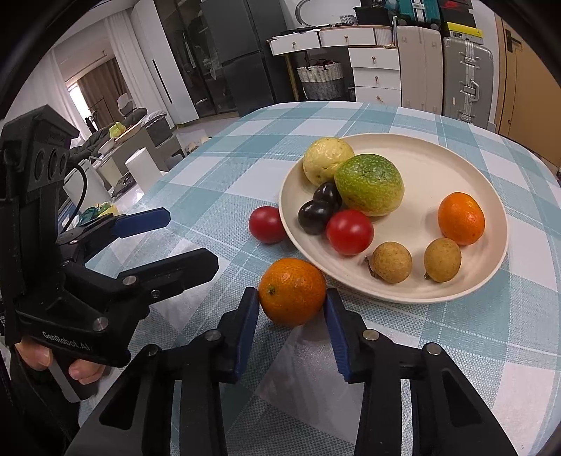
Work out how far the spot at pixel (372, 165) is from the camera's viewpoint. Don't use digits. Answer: Thirteen centimetres
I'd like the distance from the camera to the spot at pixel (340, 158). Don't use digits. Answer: Sixteen centimetres
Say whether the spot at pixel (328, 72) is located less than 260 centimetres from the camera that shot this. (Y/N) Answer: Y
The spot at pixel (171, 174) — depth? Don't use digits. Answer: Thirty-three centimetres
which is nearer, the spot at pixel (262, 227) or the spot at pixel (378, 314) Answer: The spot at pixel (378, 314)
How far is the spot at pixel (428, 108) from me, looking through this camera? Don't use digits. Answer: One hundred one centimetres
